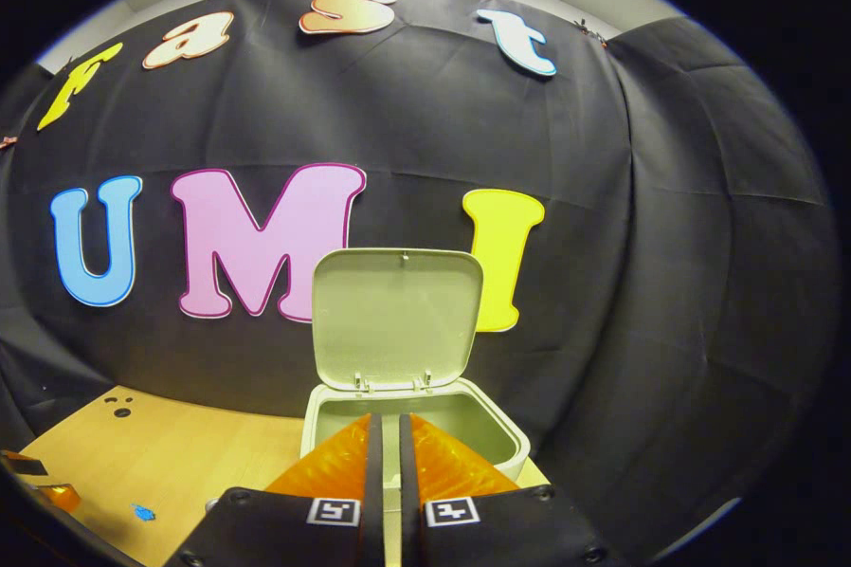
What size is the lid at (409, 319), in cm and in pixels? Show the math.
Real span ≈ 19.3 cm
Edges: (313, 318), (476, 321)
Span in the image = √((476 − 313)² + (321 − 318)²) = 163 px
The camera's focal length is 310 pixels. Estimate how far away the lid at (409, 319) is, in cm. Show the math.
Distance from the camera = focal length × real span / span in the image = 310 × 19.3 / 163 = 36.7 cm
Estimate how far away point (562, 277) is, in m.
0.565
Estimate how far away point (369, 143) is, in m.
0.452
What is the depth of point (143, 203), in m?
0.410
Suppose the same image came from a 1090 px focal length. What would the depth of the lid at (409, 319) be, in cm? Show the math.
Distance from the camera = focal length × real span / span in the image = 1090 × 19.3 / 163 = 129.1 cm
